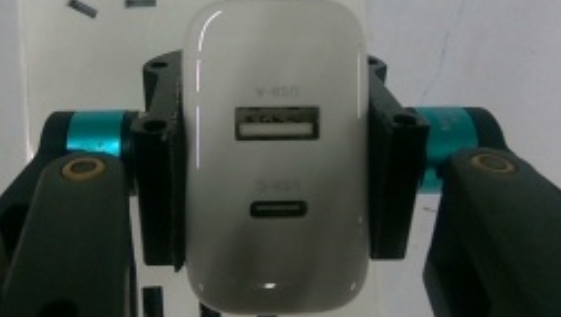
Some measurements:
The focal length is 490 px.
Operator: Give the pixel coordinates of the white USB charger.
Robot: (276, 152)
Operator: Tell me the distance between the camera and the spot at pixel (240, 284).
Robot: About 3.6 inches.
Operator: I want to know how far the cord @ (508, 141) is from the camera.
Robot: There isn't a cord in this view.
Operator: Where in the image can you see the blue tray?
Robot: I can't see the blue tray here.
